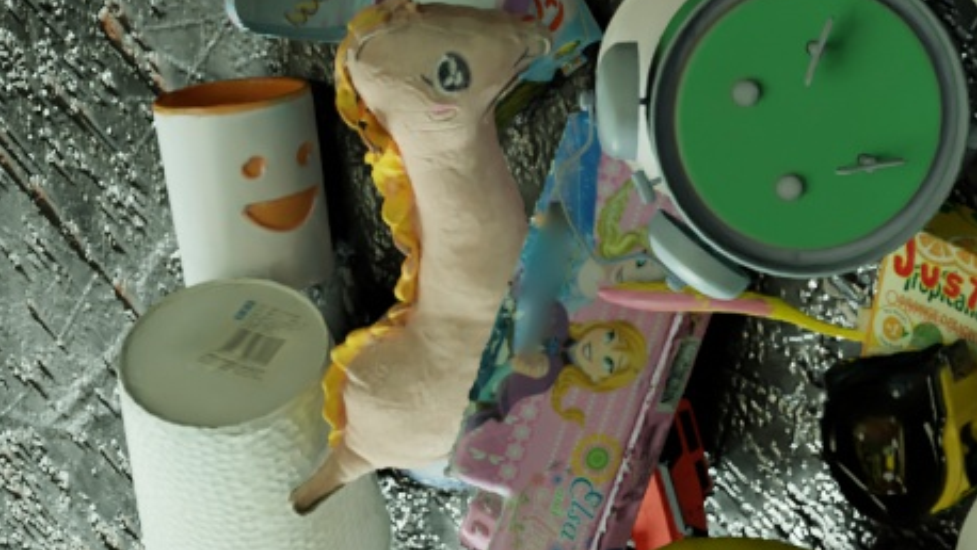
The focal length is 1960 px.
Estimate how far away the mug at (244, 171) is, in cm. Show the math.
Edge pixels: (244, 78), (244, 277)
True span across the line of sight ≈ 10.7 cm
Span in pixels = 277 - 78 = 199 px
Distance = focal length · true span / span in pixels = 1960 · 10.7 / 199 = 105.4 cm
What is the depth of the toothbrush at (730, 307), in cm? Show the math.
Edge pixels: (598, 293), (861, 331)
True span across the line of sight ≈ 11.5 cm
Span in pixels = √((861 - 598)² + (331 - 293)²) = 266 px
Distance = focal length · true span / span in pixels = 1960 · 11.5 / 266 = 84.7 cm
